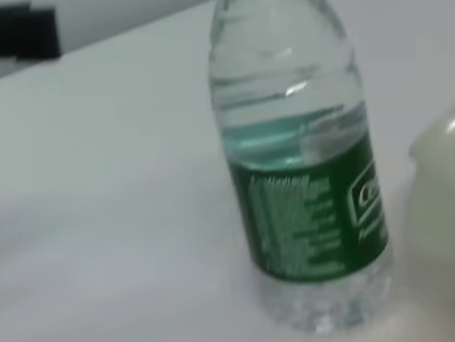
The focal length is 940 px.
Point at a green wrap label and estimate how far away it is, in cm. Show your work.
Position in the image: (313, 210)
Edges: (245, 229), (380, 201)
Size in pixels = sqrt((380 - 245)^2 + (229 - 201)^2) = 138 px
Physical size ≈ 5.5 cm
Depth = focal length * physical size / size in pixels = 940 * 5.5 / 138 = 37.5 cm
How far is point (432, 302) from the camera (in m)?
0.400
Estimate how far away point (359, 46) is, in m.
0.656
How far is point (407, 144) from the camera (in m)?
0.521
